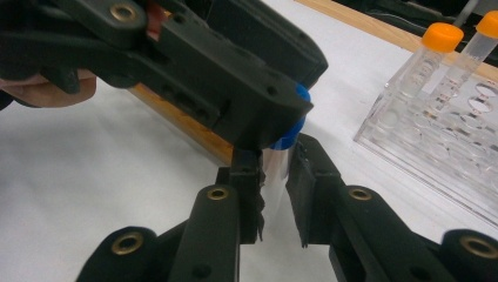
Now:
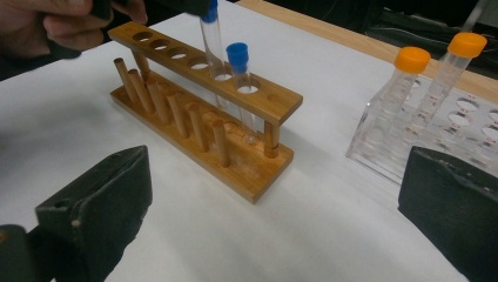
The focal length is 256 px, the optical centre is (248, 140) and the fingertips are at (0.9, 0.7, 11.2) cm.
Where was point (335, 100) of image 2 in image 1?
[342, 82]
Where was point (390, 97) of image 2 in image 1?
[410, 79]
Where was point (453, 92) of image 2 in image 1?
[473, 76]
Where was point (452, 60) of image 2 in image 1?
[479, 41]
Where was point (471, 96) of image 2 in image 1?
[490, 82]
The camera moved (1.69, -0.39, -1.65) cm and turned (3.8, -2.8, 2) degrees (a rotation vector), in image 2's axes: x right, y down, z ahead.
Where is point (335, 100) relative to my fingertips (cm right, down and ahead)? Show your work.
Same point in image 1: (342, 82)
Lens distortion: small
Without the rotation = (342, 82) rotated by (-3.8, 2.8, -2) degrees = (353, 95)
Disparity in x = 353 - 335 = 18 px
Pixels from centre = 353 - 248 = 105 px
Depth = (focal length * move right - pixels from centre * move ahead) / disparity = (256 * 1.69 - 105 * (-1.65)) / 18 = (432.64 - (-173.25)) / 18 = 605.89 / 18 = 33.7 cm
Right of the camera = (x - centre x) * depth / focal length = (335 - 248) * 33.7 / 256 = 11.5 cm
Down from the camera = (y - centre y) * depth / focal length = (100 - 140) * 33.7 / 256 = -5.3 cm
Offset = (right, down, depth) - fingertips = (11.5, -5.3, 33.7) - (0.9, 0.7, 11.2) = (10.6, -6.0, 22.5) cm
Would closing now pinch that exact spot? no
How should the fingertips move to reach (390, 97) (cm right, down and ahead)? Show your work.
Same point in image 1: (410, 79)
Lens distortion: small
Without the rotation = (410, 79) rotated by (-3.8, 2.8, -2) degrees = (424, 89)
Disparity in x = 424 - 390 = 34 px
Pixels from centre = 424 - 248 = 176 px
Depth = (focal length * move right - pixels from centre * move ahead) / disparity = (256 * 1.69 - 176 * (-1.65)) / 34 = (432.64 - (-290.4)) / 34 = 723.04 / 34 = 21.3 cm
Right of the camera = (x - centre x) * depth / focal length = (390 - 248) * 21.3 / 256 = 11.8 cm
Down from the camera = (y - centre y) * depth / focal length = (97 - 140) * 21.3 / 256 = -3.6 cm
Offset = (right, down, depth) - fingertips = (11.8, -3.6, 21.3) - (0.9, 0.7, 11.2) = (10.9, -4.3, 10.1) cm
Would closing now pinch that exact spot? no
